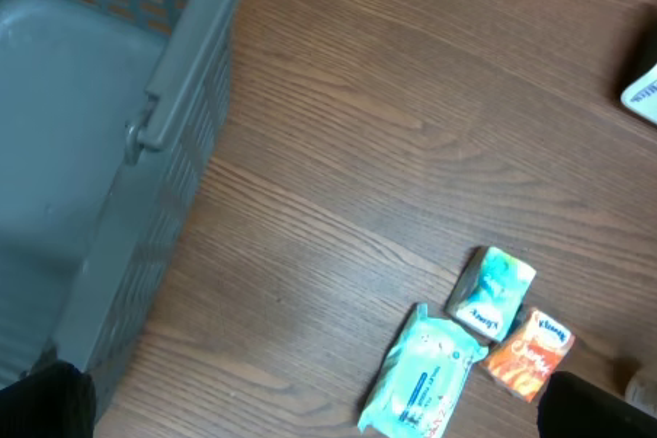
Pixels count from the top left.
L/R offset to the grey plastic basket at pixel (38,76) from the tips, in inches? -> Left: 9.8in
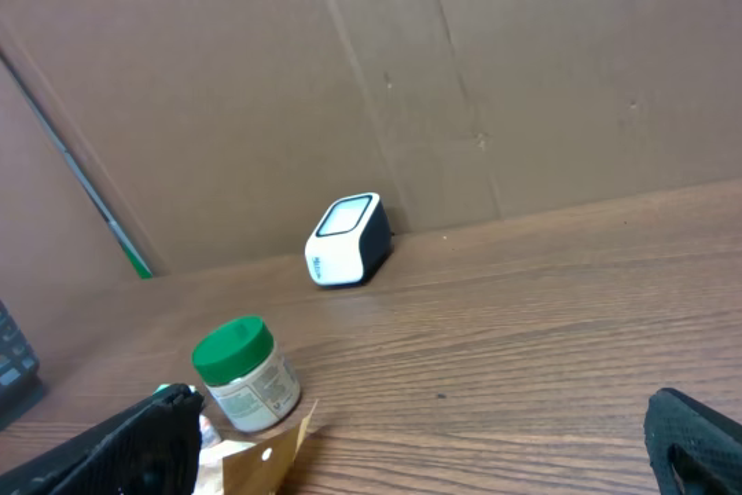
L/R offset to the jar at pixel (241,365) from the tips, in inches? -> Left: 6.4in
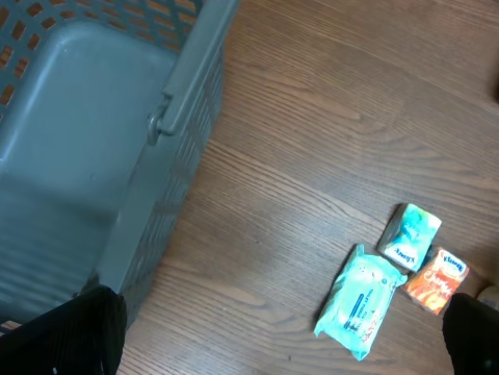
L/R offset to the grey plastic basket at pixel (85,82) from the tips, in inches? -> Left: 9.8in
